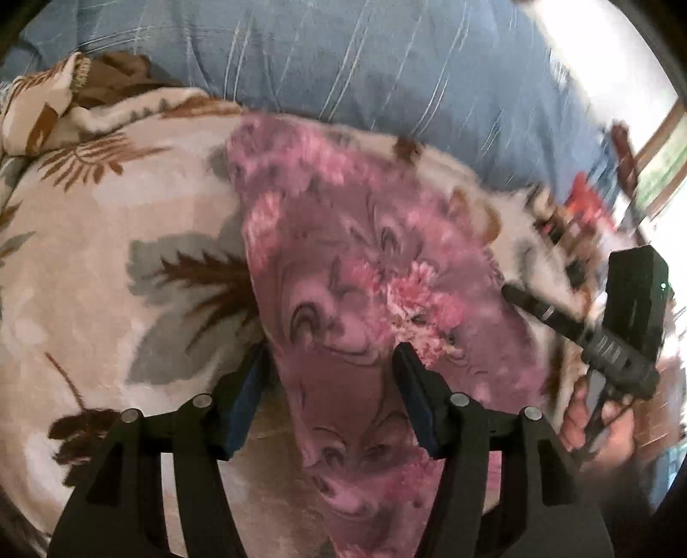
Camera-to-spot at (x=230, y=395) range, in centimeters? Answer: 7.7 cm
Camera-to-pink-purple patterned small garment at (x=369, y=279) range, in centimeters? Answer: 12.1 cm
Camera-to-spot at (x=374, y=350) range, in centimeters? Answer: 10.6 cm
Camera-to-spot at (x=514, y=129) range, in centimeters? Answer: 37.1 cm
Camera-to-spot at (x=413, y=157) range, in centimeters? Answer: 35.4 cm
